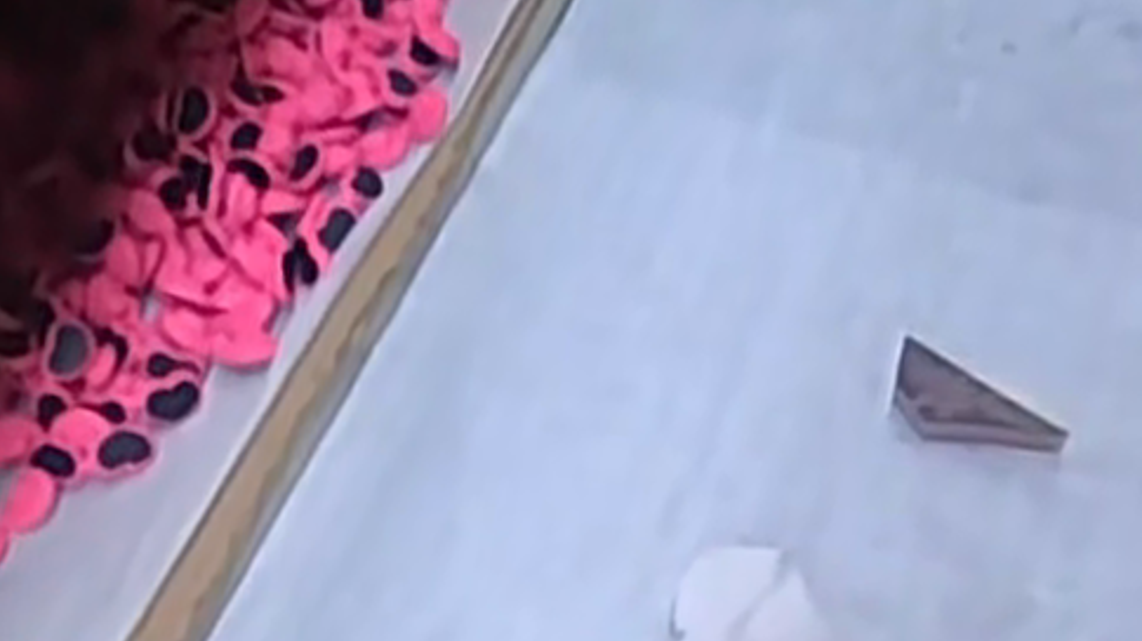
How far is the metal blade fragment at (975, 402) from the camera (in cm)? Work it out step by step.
Edges: (899, 351), (1061, 450)
Physical size ≈ 4.0 cm
Apparent size = sqrt((1061 - 899)^2 + (450 - 351)^2) = 190 px
Focal length ≈ 1830 px
Distance = focal length * physical size / apparent size = 1830 * 4.0 / 190 = 38.5 cm
